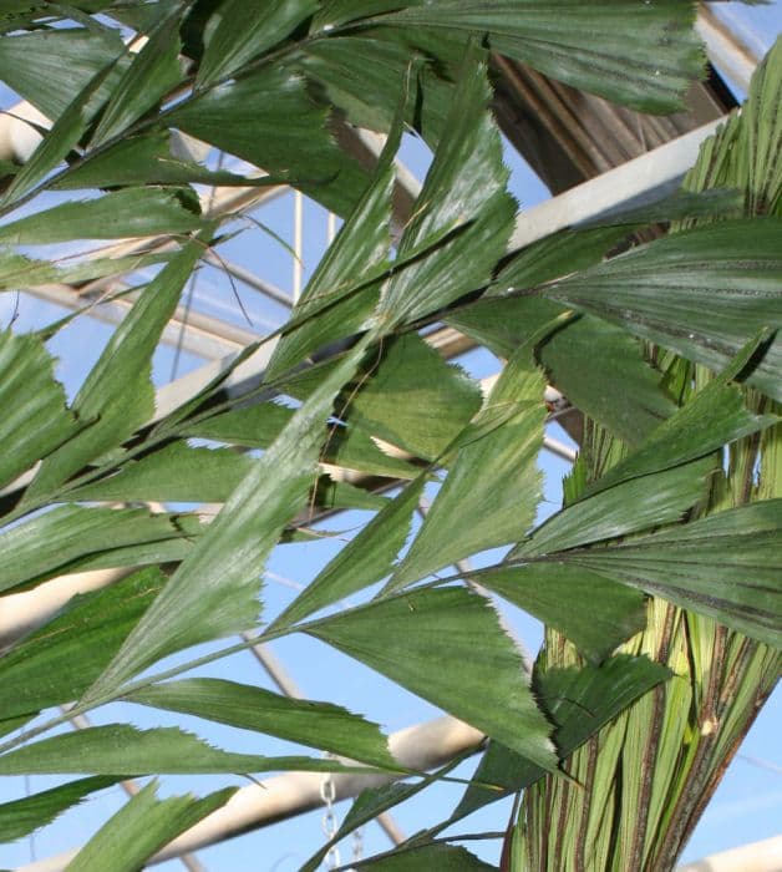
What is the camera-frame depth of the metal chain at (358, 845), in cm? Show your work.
Edges: (358, 830), (358, 860)
True size across the line of sight ≈ 4.1 cm
Size in pixels = 860 − 830 = 30 px
Focal length ≈ 2780 px
Depth = focal length × true size ÷ size in pixels = 2780 × 4.1 ÷ 30 = 379.9 cm
